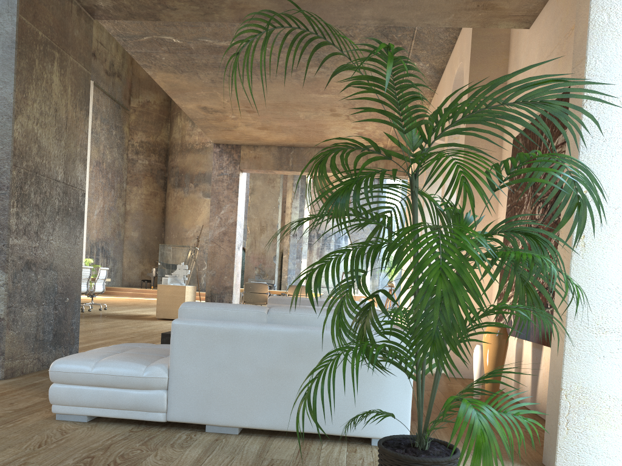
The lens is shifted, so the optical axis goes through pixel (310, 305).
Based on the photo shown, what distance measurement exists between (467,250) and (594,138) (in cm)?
152

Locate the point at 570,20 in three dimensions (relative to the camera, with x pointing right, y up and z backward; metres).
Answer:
(1.85, 2.03, -3.79)

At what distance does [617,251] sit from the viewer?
2.57 m

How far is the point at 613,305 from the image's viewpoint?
2577 millimetres

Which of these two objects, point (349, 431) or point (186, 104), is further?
point (186, 104)

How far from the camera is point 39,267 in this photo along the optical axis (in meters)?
4.44

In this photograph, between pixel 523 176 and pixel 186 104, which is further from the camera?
pixel 186 104

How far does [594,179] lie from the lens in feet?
6.23

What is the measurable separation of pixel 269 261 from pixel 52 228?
14083mm

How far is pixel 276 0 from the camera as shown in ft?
14.9

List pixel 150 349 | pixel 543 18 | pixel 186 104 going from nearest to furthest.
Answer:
pixel 150 349 → pixel 543 18 → pixel 186 104

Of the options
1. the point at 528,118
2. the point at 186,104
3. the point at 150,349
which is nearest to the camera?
the point at 528,118

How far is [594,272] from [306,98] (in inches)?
271

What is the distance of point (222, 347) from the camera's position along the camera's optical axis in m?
2.95

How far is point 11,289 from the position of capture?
410cm

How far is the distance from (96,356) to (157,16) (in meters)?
3.47

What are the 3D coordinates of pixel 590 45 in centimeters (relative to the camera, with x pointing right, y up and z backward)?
(133, 124, -255)

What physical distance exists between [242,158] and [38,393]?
28.8ft

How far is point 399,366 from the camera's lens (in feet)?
6.97

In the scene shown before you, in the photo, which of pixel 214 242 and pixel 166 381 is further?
pixel 214 242

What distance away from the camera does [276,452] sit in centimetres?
269

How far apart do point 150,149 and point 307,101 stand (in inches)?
781

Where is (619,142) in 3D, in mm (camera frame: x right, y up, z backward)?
(1474, 777, -2553)
